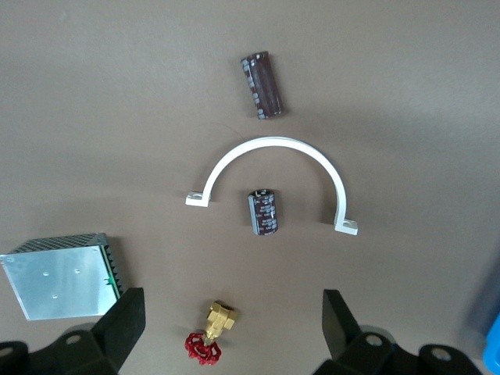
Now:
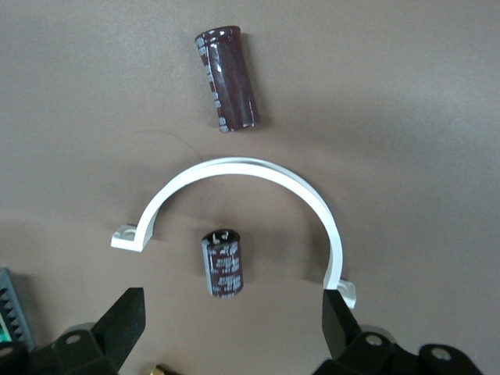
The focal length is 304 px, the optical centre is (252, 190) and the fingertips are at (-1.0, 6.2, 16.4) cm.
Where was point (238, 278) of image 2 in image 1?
[275, 221]
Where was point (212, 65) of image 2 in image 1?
[253, 76]
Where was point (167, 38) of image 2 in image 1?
[219, 61]
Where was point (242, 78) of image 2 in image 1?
[272, 83]
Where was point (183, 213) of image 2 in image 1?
[232, 180]
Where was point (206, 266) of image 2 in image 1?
[252, 213]
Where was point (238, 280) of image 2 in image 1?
[275, 222]
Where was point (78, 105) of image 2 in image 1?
[158, 110]
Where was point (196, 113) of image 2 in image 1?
[239, 109]
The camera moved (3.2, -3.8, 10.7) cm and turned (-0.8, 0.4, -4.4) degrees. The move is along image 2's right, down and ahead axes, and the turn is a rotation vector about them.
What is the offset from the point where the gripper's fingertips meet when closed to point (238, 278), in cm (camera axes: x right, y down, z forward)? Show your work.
Same point in image 1: (275, 221)
Lens distortion: small
Corrected for the turn = (275, 221) rotated by (0.8, -0.4, 4.4) degrees = (271, 218)
Disparity in y = 218 - 278 = -60 px
Pixels from centre = 218 - 190 = 28 px
Depth = (focal length * move down - pixels from centre * move ahead) / disparity = (304 * (-3.8) - 28 * 10.7) / (-60) = (-1155.2 - 299.6) / (-60) = -1454.8 / (-60) = 24.2 cm
Right of the camera = (x - centre x) * depth / focal length = (238 - 252) * 24.2 / 304 = -1.1 cm
Down from the camera = (y - centre y) * depth / focal length = (278 - 190) * 24.2 / 304 = 7.0 cm
Offset = (right, down, depth) - fingertips = (-1.1, 7.0, 24.2) - (-1.0, 6.2, 16.4) = (-0.1, 0.8, 7.8) cm
If I closed now, would that point be between the fingertips? no
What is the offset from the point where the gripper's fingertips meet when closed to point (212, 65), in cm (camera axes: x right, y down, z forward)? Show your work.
Same point in image 1: (253, 76)
Lens distortion: small
Corrected for the turn = (253, 76) rotated by (0.8, -0.4, 4.4) degrees = (260, 71)
Disparity in x = 260 - 212 = 48 px
Pixels from centre = 260 - 252 = 8 px
Depth = (focal length * move right - pixels from centre * move ahead) / disparity = (304 * 3.2 - 8 * 10.7) / 48 = (972.8 - 85.6) / 48 = 887.2 / 48 = 18.5 cm
Right of the camera = (x - centre x) * depth / focal length = (212 - 252) * 18.5 / 304 = -2.4 cm
Down from the camera = (y - centre y) * depth / focal length = (65 - 190) * 18.5 / 304 = -7.6 cm
Offset = (right, down, depth) - fingertips = (-2.4, -7.6, 18.5) - (-1.0, 6.2, 16.4) = (-1.4, -13.8, 2.1) cm
If I closed now, would that point be between the fingertips? no
